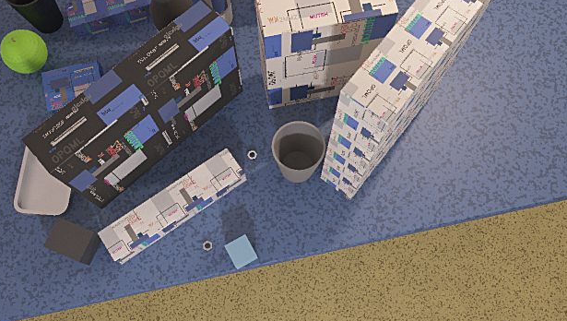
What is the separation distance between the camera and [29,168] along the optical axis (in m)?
0.802

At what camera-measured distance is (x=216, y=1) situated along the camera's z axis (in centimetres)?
80.0

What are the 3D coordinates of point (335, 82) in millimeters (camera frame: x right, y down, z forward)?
(77, -115, 792)

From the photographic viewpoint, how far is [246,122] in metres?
0.828

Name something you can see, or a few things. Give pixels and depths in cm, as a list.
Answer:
- block (73, 241): 73.0 cm
- box (171, 207): 74.9 cm

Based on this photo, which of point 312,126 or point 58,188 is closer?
point 312,126

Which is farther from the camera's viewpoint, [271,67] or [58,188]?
[58,188]

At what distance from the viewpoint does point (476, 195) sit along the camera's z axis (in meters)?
0.791

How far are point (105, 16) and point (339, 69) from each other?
38.8cm

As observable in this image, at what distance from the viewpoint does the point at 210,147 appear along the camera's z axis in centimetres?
81.5

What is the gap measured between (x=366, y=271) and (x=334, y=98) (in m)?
0.720

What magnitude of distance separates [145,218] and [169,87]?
19.8 cm

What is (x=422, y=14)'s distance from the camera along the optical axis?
53.5 centimetres

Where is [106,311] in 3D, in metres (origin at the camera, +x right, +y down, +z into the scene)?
(-0.469, 0.400, 1.392)

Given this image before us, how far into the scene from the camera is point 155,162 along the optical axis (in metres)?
0.800

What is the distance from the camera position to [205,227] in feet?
2.548

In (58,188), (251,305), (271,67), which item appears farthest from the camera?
(251,305)

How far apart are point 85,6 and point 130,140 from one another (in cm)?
29.7
